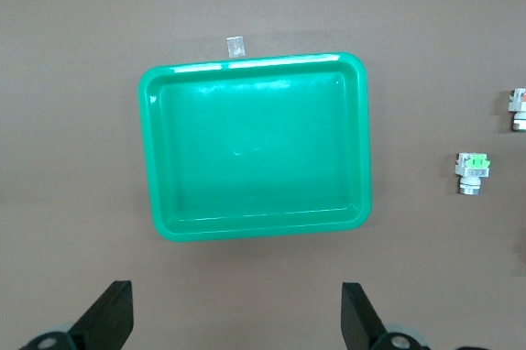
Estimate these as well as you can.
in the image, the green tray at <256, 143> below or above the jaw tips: above
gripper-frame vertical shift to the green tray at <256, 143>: 1.9 inches up
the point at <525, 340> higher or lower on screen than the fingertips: lower
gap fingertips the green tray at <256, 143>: 15.5 inches
